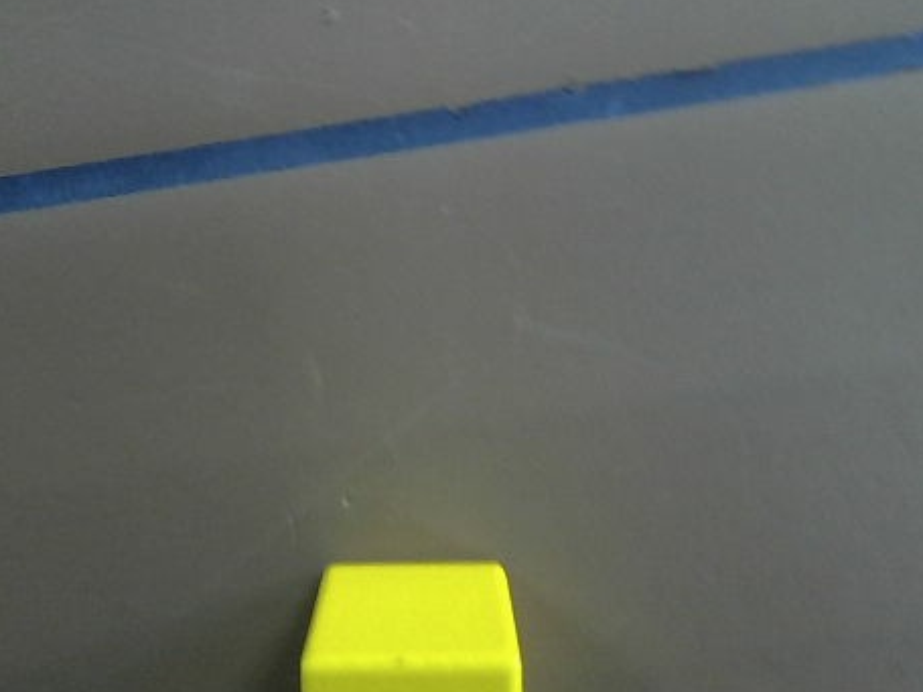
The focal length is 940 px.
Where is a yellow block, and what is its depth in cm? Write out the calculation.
Pixel: (412, 652)
Endpoints: (303, 653), (520, 653)
Span in pixels = 520 - 303 = 217 px
True span: about 5.0 cm
Depth = focal length * true span / span in pixels = 940 * 5.0 / 217 = 21.7 cm
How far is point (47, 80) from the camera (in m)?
0.25
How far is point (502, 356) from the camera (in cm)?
25.8
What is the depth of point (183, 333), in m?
0.26
